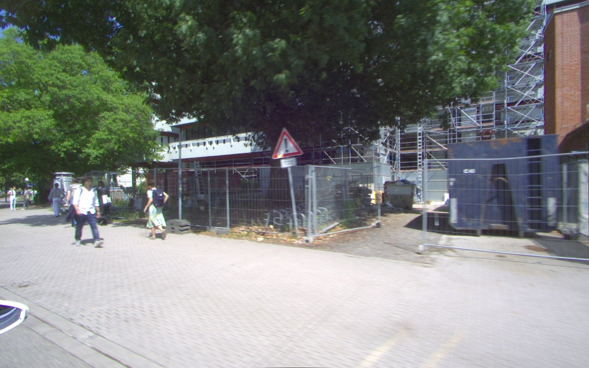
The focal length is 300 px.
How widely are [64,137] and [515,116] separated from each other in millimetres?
43674

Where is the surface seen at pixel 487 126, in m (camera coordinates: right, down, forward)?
(18.80, -5.91, 29.33)

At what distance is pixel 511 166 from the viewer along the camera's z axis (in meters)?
8.16

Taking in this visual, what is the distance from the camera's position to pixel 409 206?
59.4 ft

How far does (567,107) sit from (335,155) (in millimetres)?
16948

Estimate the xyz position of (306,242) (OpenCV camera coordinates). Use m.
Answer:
(0.30, 1.32, 7.82)

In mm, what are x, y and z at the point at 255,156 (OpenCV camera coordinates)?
(-5337, -4333, 40918)

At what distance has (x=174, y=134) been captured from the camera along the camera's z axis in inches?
1917

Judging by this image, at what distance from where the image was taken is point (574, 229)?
867 centimetres

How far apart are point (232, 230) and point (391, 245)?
4608mm

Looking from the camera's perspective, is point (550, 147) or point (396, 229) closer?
point (550, 147)

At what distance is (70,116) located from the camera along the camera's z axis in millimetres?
28574

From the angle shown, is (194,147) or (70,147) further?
(194,147)

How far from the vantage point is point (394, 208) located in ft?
56.2

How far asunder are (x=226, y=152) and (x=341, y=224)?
28.8 m

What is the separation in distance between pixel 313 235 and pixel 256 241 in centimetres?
158

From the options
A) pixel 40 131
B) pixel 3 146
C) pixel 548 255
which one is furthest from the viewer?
pixel 3 146

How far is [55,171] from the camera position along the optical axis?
2634cm

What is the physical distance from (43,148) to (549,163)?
1356 inches

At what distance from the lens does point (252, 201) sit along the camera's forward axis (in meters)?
18.7

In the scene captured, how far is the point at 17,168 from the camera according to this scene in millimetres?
27836

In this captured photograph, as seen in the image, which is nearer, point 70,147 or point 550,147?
point 550,147

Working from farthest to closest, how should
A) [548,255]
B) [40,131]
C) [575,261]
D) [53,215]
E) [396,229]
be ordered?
[40,131] → [53,215] → [396,229] → [548,255] → [575,261]
